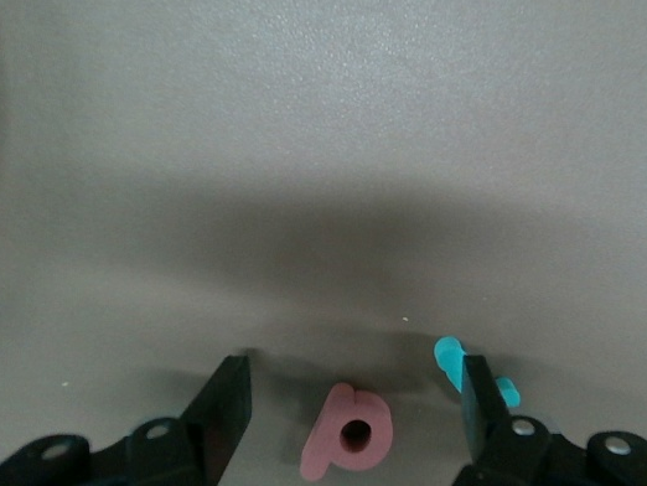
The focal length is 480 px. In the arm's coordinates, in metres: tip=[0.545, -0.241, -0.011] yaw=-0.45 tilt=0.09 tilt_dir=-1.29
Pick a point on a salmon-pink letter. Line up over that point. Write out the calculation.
Salmon-pink letter: pixel (350, 433)
Where the gripper would land: (355, 375)
Offset right in the picture ≈ -0.003 m
Offset up in the picture ≈ -0.020 m
Picture right, in the arm's axes = (cos(yaw), sin(yaw)) = (cos(-0.45), sin(-0.45)) = (0.900, -0.435)
Picture up, in the arm's axes = (-sin(yaw), cos(yaw)) = (0.435, 0.900)
Move = offset right · picture right + offset up · picture up = -0.003 · (0.900, -0.435) + (-0.020) · (0.435, 0.900) = (-0.011, -0.017) m
Goal = tip + move = (0.545, -0.241) + (-0.011, -0.017) = (0.534, -0.258) m
Length of the move = √((-0.011)² + (-0.017)²) = 0.02025 m
Lined up before moving (within 0.02 m)? 0.02025 ≥ 0.02, so no
